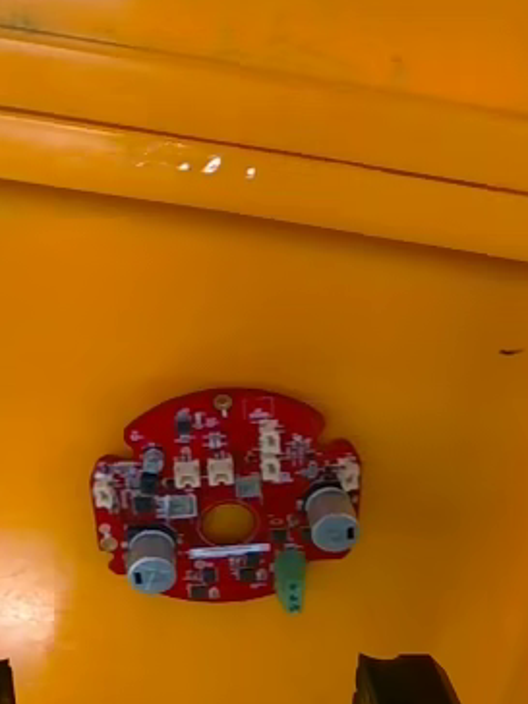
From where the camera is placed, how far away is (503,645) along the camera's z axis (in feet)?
1.019

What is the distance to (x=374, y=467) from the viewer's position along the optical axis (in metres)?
0.278

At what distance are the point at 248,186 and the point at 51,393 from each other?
0.117 m

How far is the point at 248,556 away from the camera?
10.88 inches

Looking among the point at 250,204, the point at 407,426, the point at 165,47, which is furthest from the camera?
the point at 407,426

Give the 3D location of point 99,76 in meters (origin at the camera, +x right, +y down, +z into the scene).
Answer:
(-0.036, -0.061, 0.164)

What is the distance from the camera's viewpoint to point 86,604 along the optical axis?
282mm

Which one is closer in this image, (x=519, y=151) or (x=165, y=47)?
(x=519, y=151)

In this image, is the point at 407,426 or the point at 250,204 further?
the point at 407,426

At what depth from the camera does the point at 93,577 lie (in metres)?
0.279

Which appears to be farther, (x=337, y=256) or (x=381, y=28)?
(x=337, y=256)

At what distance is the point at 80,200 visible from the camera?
0.767ft

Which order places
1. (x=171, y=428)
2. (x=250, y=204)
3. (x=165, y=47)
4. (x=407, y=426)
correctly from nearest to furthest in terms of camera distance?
(x=250, y=204) < (x=165, y=47) < (x=171, y=428) < (x=407, y=426)

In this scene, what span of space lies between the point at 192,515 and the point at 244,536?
2.3cm

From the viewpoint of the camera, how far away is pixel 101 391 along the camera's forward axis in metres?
0.255

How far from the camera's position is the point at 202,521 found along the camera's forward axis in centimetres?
26.9

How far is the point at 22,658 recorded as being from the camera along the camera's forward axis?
287 millimetres

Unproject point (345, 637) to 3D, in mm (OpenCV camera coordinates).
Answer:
(31, 110, 301)

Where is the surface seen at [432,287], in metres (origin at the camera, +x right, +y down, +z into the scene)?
(0.055, -0.022, 0.258)

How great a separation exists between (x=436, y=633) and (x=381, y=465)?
3.07 inches

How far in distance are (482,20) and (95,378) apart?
16.6 centimetres

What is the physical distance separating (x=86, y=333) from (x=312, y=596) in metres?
0.132
